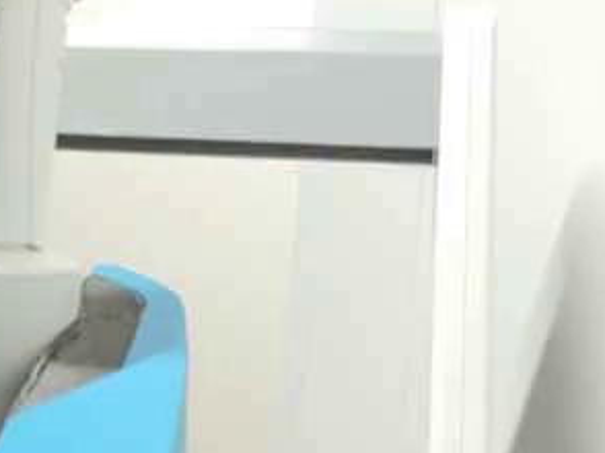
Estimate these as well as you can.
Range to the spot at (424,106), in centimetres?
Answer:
The spot at (424,106) sits about 33.6 cm away.
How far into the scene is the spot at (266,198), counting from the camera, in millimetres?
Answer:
The camera is 1092 mm from the spot at (266,198).
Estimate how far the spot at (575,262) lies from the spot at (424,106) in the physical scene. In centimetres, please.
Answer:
That's roughly 9.5 cm.
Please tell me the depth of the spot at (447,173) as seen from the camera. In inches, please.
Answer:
Roughly 12.7 in.
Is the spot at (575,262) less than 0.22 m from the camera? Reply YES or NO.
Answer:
NO
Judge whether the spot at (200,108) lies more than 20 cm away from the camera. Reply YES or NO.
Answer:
YES
